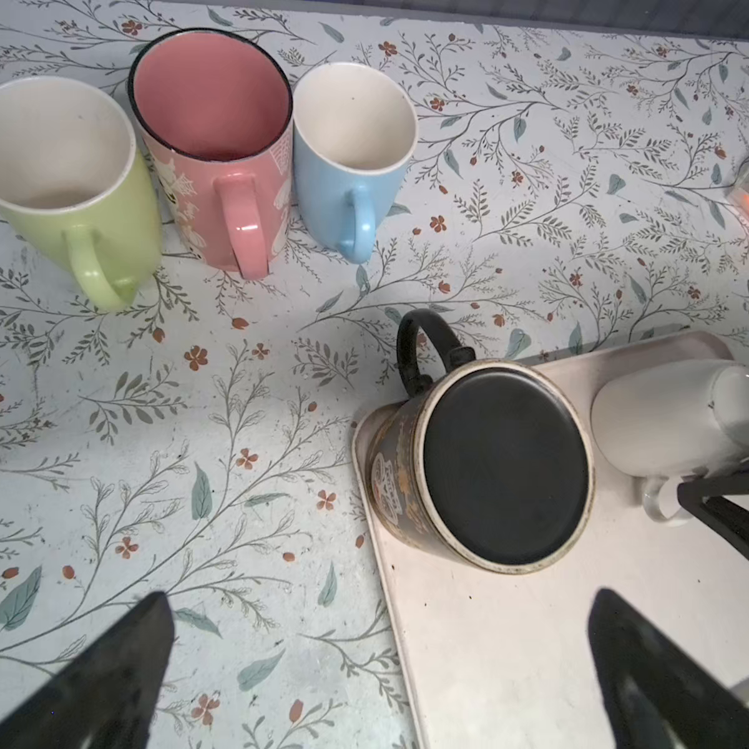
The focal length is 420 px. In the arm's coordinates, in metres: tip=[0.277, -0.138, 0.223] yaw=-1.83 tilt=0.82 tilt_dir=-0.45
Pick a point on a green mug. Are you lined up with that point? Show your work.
Green mug: at (48, 146)
Spot straight below the gripper: (316, 562)
Gap right in the image ≈ -0.176 m
Gap up in the image ≈ 0.227 m
Image right, in the arm's axes = (cos(yaw), sin(yaw)) = (cos(-1.83), sin(-1.83)) = (-0.256, -0.967)
Image up, in the arm's axes = (-sin(yaw), cos(yaw)) = (0.967, -0.256)
Move = gap right * image right + gap up * image up = -0.176 * (-0.256, -0.967) + 0.227 * (0.967, -0.256) = (0.265, 0.112) m
Target = tip + move = (0.277, -0.138) + (0.265, 0.112) = (0.542, -0.026) m
Length of the move = sqrt(0.265^2 + 0.112^2) = 0.288 m
Lined up (within 0.02 m)? 0.288 >= 0.02, so no
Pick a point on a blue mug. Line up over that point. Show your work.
Blue mug: at (352, 107)
Spot straight below the gripper: (316, 562)
Gap right in the image ≈ 0.008 m
Gap up in the image ≈ 0.289 m
Image right, in the arm's axes = (cos(yaw), sin(yaw)) = (cos(-1.83), sin(-1.83)) = (-0.256, -0.967)
Image up, in the arm's axes = (-sin(yaw), cos(yaw)) = (0.967, -0.256)
Move = gap right * image right + gap up * image up = 0.008 * (-0.256, -0.967) + 0.289 * (0.967, -0.256) = (0.277, -0.082) m
Target = tip + move = (0.277, -0.138) + (0.277, -0.082) = (0.554, -0.220) m
Length of the move = sqrt(0.277^2 + (-0.082)^2) = 0.289 m
Lined up before moving (within 0.02 m)? 0.289 >= 0.02, so no
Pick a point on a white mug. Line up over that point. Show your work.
White mug: at (689, 417)
Spot straight below the gripper: (316, 562)
Gap right in the image ≈ 0.238 m
Gap up in the image ≈ 0.084 m
Image right, in the arm's axes = (cos(yaw), sin(yaw)) = (cos(-1.83), sin(-1.83)) = (-0.256, -0.967)
Image up, in the arm's axes = (-sin(yaw), cos(yaw)) = (0.967, -0.256)
Move = gap right * image right + gap up * image up = 0.238 * (-0.256, -0.967) + 0.084 * (0.967, -0.256) = (0.020, -0.252) m
Target = tip + move = (0.277, -0.138) + (0.020, -0.252) = (0.297, -0.390) m
Length of the move = sqrt(0.020^2 + (-0.252)^2) = 0.253 m
Lined up before moving (within 0.02 m)? 0.253 >= 0.02, so no
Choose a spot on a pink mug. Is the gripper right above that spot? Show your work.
Pink mug: at (211, 92)
Spot straight below the gripper: (316, 562)
Gap right in the image ≈ -0.085 m
Gap up in the image ≈ 0.270 m
Image right, in the arm's axes = (cos(yaw), sin(yaw)) = (cos(-1.83), sin(-1.83)) = (-0.256, -0.967)
Image up, in the arm's axes = (-sin(yaw), cos(yaw)) = (0.967, -0.256)
Move = gap right * image right + gap up * image up = -0.085 * (-0.256, -0.967) + 0.270 * (0.967, -0.256) = (0.283, 0.013) m
Target = tip + move = (0.277, -0.138) + (0.283, 0.013) = (0.560, -0.125) m
Length of the move = sqrt(0.283^2 + 0.013^2) = 0.283 m
Lined up (within 0.02 m)? 0.283 >= 0.02, so no
